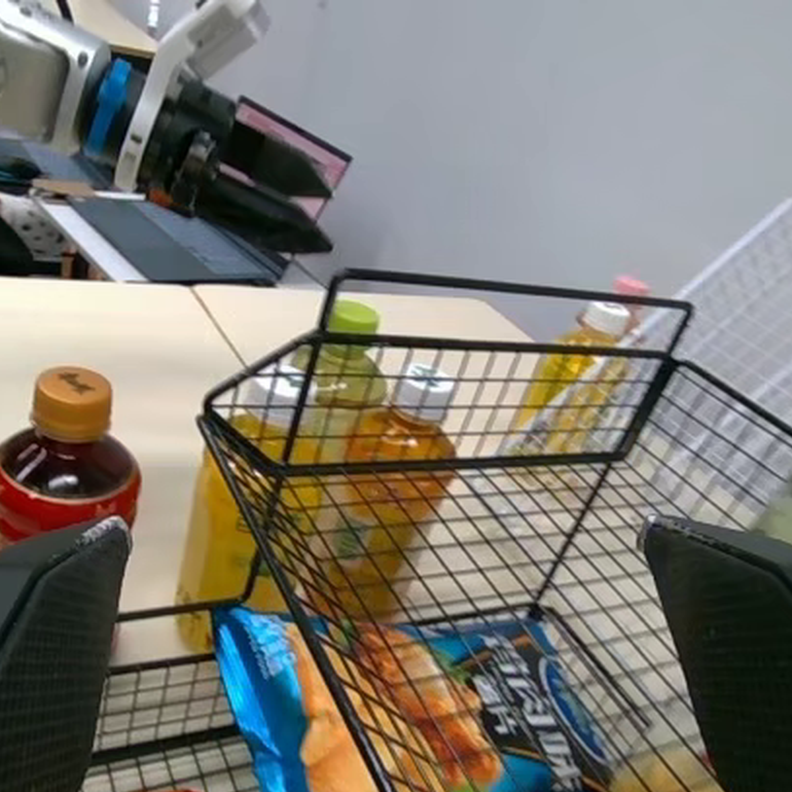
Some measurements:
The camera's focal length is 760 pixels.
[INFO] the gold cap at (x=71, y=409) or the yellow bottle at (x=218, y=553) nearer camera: the gold cap
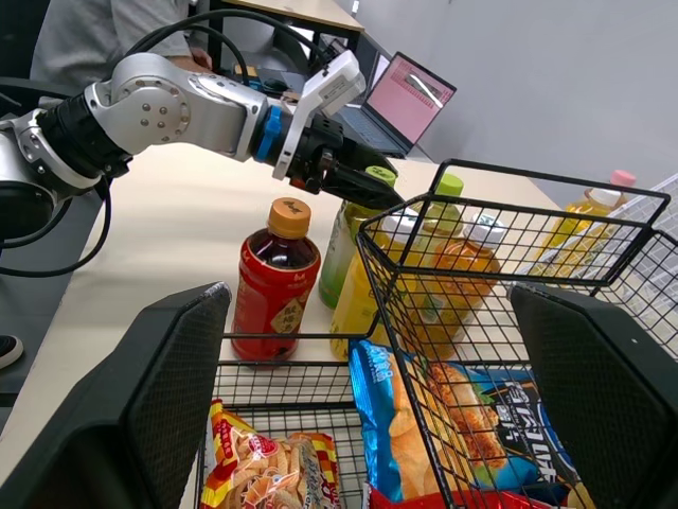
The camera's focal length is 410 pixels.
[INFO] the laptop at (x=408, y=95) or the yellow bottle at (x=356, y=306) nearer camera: the yellow bottle
